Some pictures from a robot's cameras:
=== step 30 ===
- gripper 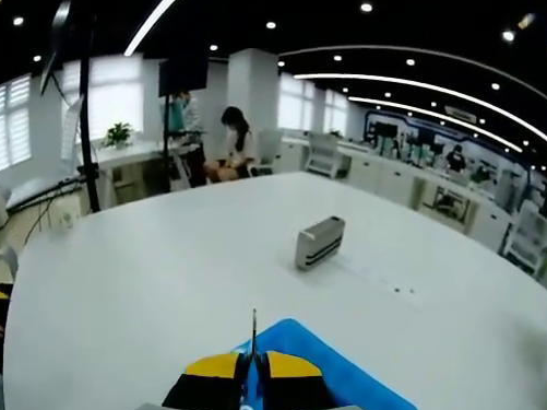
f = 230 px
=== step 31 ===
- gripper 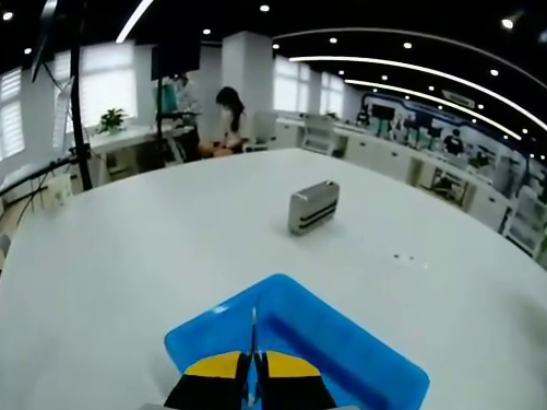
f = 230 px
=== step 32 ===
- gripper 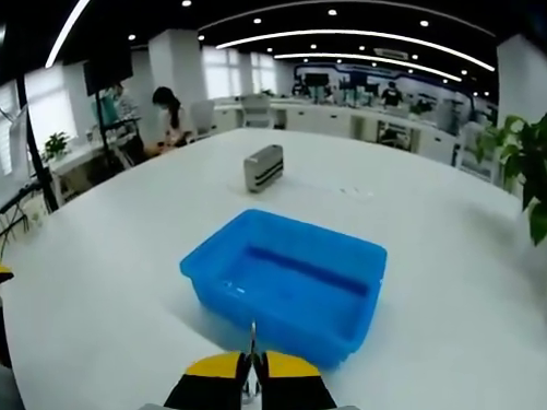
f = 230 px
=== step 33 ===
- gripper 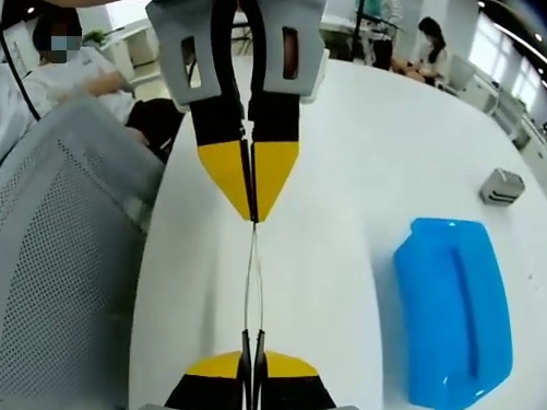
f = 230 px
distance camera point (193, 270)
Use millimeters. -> 193
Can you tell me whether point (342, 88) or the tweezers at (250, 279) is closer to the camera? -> tweezers at (250, 279)
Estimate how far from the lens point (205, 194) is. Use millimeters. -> 247
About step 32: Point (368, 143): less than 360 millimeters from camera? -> No.
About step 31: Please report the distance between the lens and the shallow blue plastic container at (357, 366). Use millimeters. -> 149
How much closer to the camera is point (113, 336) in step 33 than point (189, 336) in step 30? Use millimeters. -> 52
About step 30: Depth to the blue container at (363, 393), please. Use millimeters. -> 145
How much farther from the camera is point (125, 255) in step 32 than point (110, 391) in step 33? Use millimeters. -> 147
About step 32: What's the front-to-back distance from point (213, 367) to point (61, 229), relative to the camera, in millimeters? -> 289
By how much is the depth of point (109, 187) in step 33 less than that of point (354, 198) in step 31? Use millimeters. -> 346
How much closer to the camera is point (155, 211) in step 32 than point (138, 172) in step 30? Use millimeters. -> 2031
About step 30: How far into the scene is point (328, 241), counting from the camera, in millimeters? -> 392
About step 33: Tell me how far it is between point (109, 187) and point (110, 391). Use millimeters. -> 234
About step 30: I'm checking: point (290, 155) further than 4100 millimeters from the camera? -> No.
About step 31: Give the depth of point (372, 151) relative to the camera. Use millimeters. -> 2372
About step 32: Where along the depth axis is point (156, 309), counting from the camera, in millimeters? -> 203
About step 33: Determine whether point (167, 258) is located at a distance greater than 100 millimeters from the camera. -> Yes.
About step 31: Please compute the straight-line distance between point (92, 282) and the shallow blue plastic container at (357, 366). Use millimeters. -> 319
